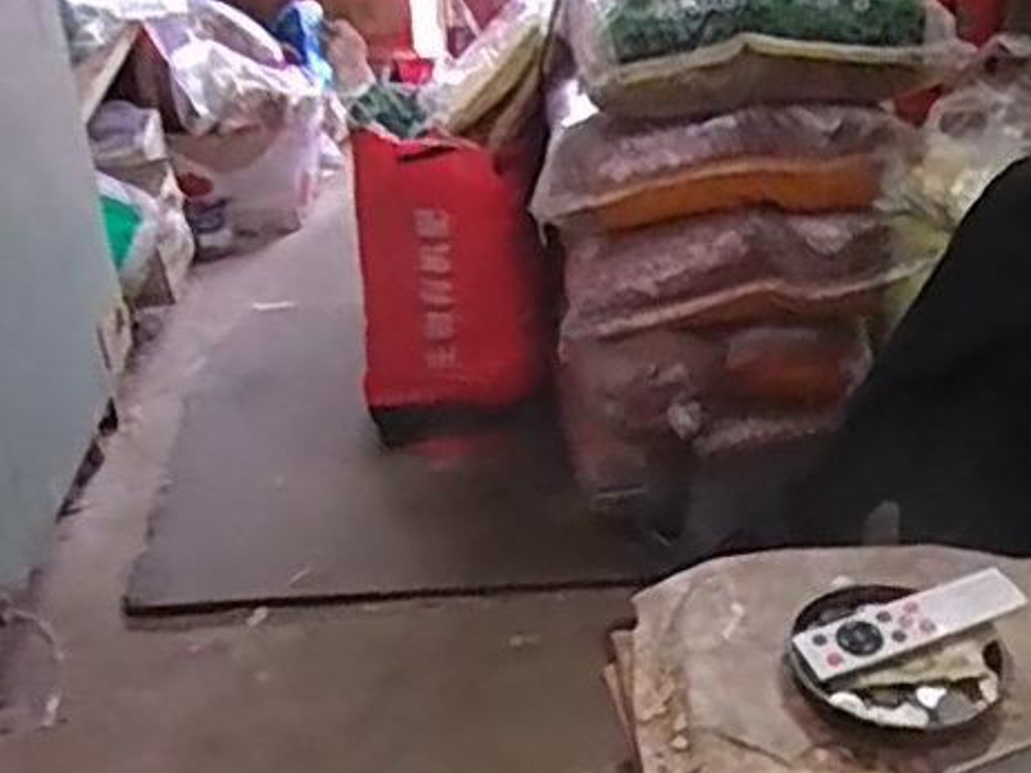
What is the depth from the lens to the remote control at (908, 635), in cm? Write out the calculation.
Edge pixels: (796, 669), (1011, 581)
Actual size across the view ~ 14.9 cm
Apparent size = sqrt((1011 - 796)**2 + (669 - 581)**2) = 232 px
Focal length ~ 1240 px
Depth = focal length * actual size / apparent size = 1240 * 14.9 / 232 = 79.6 cm
